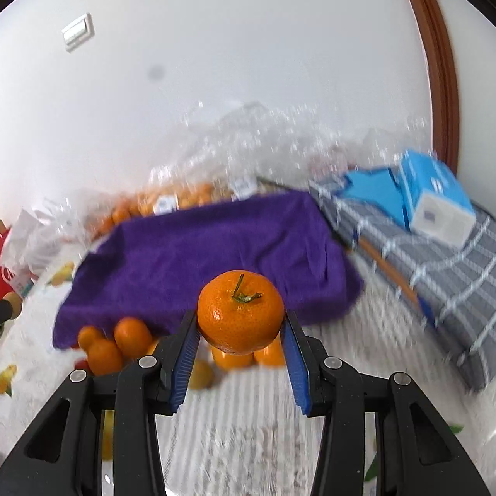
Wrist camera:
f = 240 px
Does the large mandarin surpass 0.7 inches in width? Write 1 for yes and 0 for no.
1
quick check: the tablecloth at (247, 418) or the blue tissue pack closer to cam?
tablecloth
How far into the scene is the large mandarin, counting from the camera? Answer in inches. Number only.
3.9
